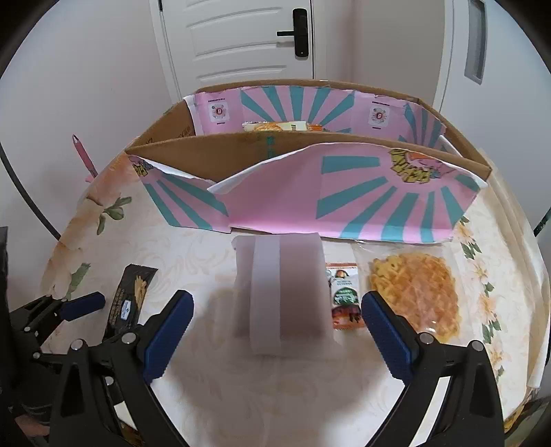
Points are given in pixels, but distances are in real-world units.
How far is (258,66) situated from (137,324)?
112.4cm

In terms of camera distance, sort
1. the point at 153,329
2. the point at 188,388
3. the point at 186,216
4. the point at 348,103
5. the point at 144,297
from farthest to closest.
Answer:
the point at 348,103
the point at 186,216
the point at 144,297
the point at 188,388
the point at 153,329

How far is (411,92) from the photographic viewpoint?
288 mm

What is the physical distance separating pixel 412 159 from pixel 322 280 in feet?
0.346

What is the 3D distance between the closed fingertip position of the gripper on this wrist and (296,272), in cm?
2.0

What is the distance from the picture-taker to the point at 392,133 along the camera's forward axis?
24.4 cm

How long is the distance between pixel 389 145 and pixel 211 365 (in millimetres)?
193

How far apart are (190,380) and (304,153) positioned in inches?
6.97

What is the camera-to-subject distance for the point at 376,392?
106mm

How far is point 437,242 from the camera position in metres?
0.165

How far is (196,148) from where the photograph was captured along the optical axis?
13.0 centimetres

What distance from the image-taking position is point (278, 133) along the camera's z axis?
118 mm

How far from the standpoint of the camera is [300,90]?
0.224 metres

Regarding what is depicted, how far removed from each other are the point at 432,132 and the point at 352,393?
0.276m

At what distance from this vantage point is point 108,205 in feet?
0.842

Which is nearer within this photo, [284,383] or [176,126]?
[284,383]

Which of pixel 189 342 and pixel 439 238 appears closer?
pixel 189 342

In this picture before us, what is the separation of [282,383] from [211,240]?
14.3cm

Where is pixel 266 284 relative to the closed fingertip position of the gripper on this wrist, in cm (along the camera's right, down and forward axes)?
(-0.7, -0.5, 0.1)

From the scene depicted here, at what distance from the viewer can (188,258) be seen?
18.9 centimetres

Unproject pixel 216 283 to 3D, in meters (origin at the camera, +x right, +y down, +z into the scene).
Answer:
(-0.051, 0.041, 0.172)

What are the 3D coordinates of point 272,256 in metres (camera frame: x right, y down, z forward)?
(-0.003, 0.015, 0.145)

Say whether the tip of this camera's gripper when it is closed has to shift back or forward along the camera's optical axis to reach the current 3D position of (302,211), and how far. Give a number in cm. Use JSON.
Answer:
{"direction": "forward", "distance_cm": 4.1}

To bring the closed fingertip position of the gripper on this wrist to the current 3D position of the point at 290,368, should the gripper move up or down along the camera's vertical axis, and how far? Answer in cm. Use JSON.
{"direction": "down", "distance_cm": 5.7}

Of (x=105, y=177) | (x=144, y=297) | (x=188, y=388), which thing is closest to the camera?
(x=188, y=388)

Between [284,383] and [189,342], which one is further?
[189,342]

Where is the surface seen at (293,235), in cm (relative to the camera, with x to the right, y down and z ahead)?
(1.4, 0.0, 16.2)
